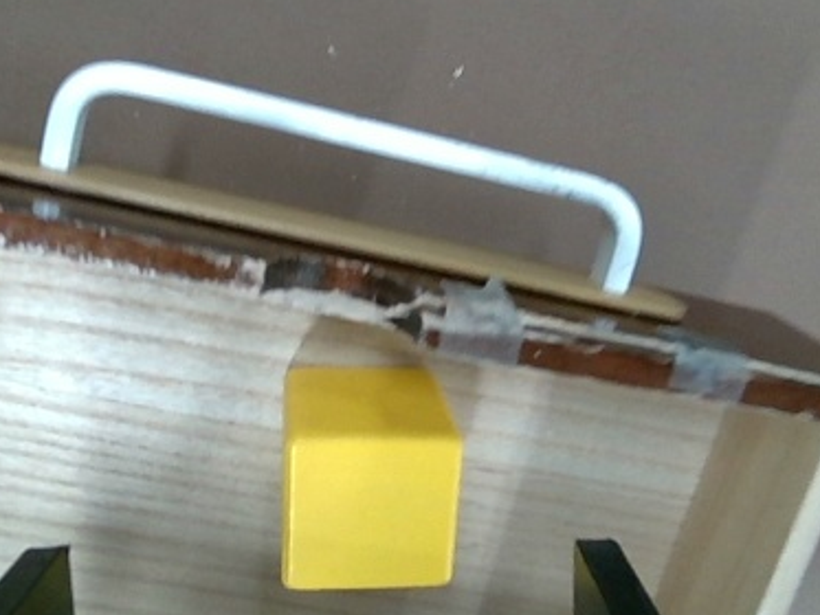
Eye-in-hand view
If the yellow block located at [372, 444] were packed so it is in the same image column as the handle, would that mean pushing it left? Return JSON. Answer: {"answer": "yes"}
Zoomed in at the top of this image and scrolling down, which of the yellow block located at [372, 444] or the handle comes into view first? Return JSON. Answer: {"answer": "the handle"}
If the photo were rotated 180 degrees, which side would the handle end up on, left or right? Return JSON. Answer: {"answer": "right"}
If the robot must leave behind whichever item appears nearer the top of the photo, which of the yellow block located at [372, 444] or the handle does it take? Return JSON. Answer: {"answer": "the yellow block"}
